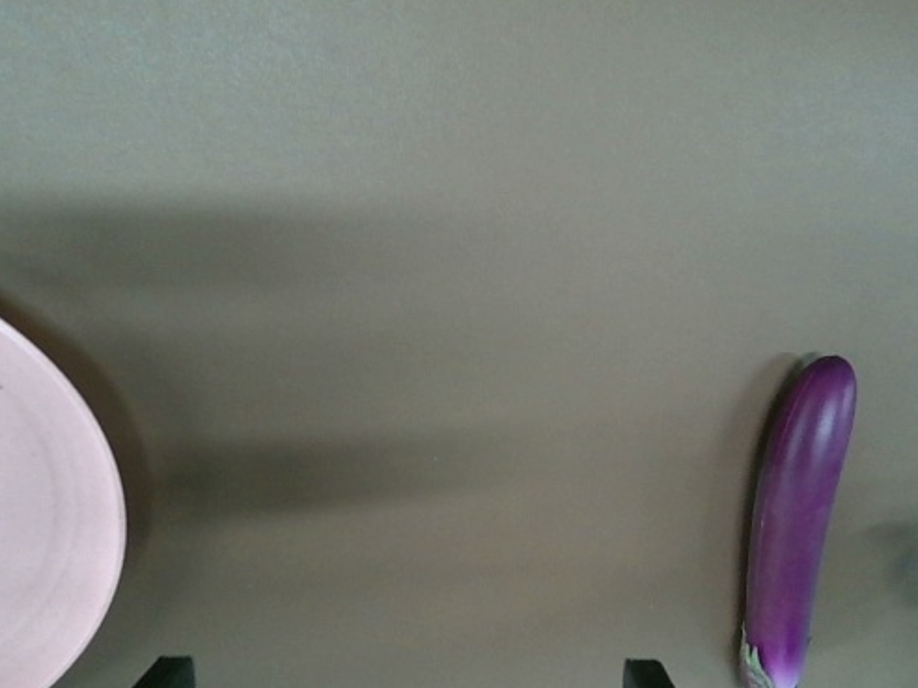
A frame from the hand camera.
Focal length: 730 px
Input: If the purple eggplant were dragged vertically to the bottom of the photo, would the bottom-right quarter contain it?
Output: Yes.
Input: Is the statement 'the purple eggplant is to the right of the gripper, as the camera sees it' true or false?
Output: True.
